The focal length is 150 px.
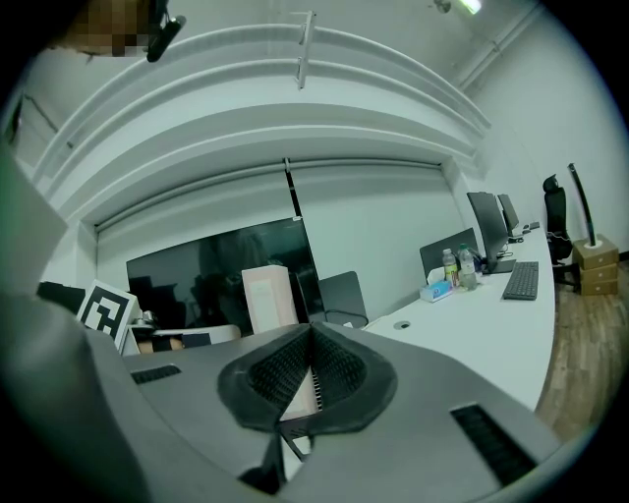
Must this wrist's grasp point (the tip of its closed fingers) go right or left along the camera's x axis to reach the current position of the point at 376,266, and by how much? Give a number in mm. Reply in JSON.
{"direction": "right", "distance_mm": 418}

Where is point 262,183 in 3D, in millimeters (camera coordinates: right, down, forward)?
(-323, -425, 889)

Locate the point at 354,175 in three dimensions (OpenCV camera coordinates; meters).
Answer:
(0.307, -0.545, 1.014)

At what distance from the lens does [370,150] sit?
3.220 ft

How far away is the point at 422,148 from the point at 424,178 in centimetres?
29.4

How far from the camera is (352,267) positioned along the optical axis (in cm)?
87.7

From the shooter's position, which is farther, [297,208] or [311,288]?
[297,208]

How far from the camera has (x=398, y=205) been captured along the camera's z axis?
40.80 inches

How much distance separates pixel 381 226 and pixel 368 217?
0.118 metres

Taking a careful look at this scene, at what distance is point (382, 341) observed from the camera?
7.1 cm

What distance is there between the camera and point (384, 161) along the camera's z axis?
108.1cm

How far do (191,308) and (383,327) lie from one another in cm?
65.9

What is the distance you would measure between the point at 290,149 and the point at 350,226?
2.037 ft

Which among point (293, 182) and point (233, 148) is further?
point (293, 182)

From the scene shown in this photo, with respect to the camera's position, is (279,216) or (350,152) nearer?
(279,216)

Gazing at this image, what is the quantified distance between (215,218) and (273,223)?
2.057ft

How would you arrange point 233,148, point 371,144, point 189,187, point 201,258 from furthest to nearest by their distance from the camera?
point 371,144, point 189,187, point 233,148, point 201,258

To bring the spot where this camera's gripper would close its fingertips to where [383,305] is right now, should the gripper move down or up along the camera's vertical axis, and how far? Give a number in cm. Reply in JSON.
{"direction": "down", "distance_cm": 30.9}

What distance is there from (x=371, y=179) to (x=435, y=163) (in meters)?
1.059

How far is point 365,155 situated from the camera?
3.371 ft

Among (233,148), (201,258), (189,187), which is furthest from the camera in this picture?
(189,187)

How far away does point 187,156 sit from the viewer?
24.23 inches

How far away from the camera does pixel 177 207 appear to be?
76.2 cm

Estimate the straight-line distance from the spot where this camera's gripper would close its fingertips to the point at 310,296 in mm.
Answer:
304

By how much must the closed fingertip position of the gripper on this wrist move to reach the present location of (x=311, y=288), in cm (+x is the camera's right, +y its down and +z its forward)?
(0.2, 5.7, 29.8)

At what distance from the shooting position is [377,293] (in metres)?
0.876

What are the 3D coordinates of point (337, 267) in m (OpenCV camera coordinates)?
(0.145, 0.111, 0.862)
